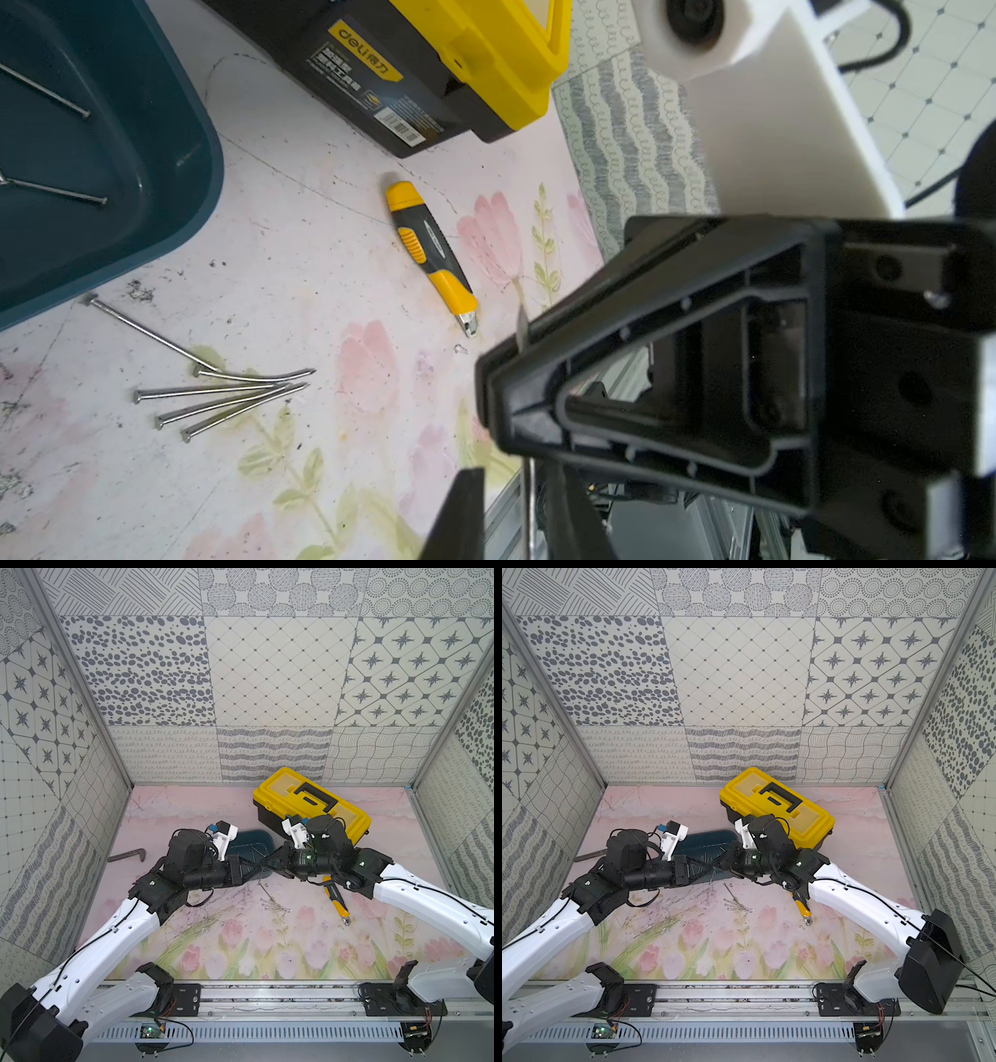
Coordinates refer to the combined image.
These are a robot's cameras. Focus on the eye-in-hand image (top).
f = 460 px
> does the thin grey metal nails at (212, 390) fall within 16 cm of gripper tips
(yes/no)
no
